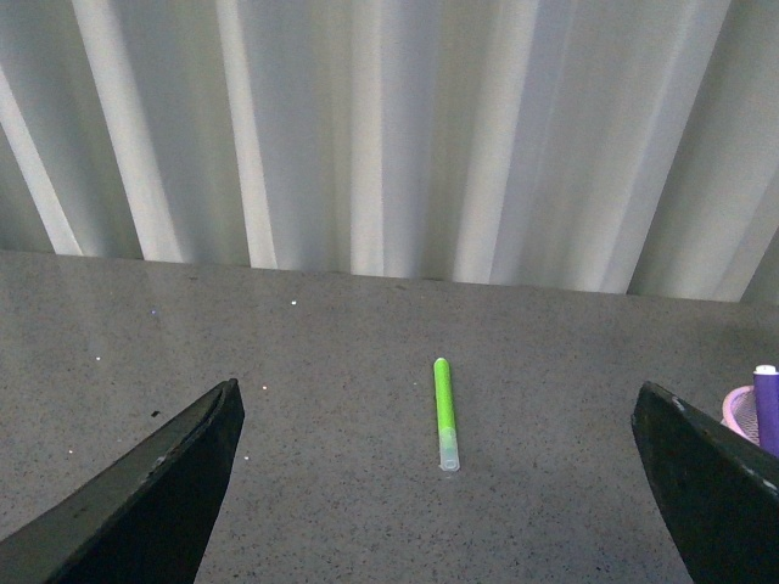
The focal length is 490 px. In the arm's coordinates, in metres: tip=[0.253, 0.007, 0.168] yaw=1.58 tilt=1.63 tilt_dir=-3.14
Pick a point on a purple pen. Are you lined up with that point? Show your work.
Purple pen: pixel (767, 377)
Going straight down, the gripper lands: below the picture
Error right in the picture ≈ 0.274 m
Error up in the picture ≈ 0.206 m
Picture right, in the arm's axes = (cos(yaw), sin(yaw)) = (cos(1.58), sin(1.58)) = (-0.009, 1.000)
Picture up, in the arm's axes = (-sin(yaw), cos(yaw)) = (-1.000, -0.009)
Move = error right × picture right + error up × picture up = 0.274 × (-0.009, 1.000) + 0.206 × (-1.000, -0.009) = (-0.208, 0.272) m
New position = tip + move = (0.253, 0.007) + (-0.208, 0.272) = (0.045, 0.279) m
Distance to move = √((-0.208)² + 0.272²) = 0.342 m
Lined up (within 0.02 m)? 0.342 ≥ 0.02, so no
